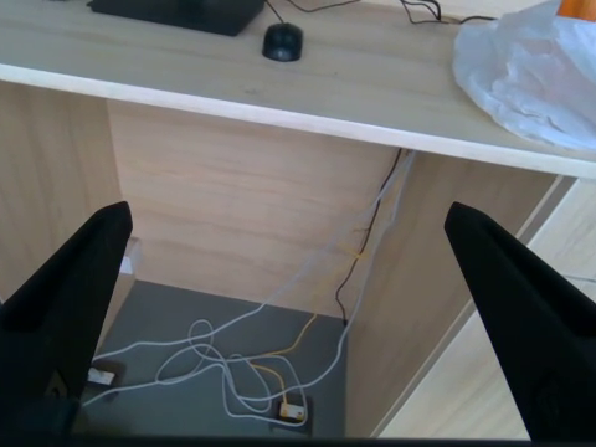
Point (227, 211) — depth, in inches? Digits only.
43.8
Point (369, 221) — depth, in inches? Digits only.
43.1
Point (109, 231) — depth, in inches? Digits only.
4.2
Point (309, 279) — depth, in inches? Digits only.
49.8
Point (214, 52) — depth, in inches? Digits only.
19.5
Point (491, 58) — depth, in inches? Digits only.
19.2
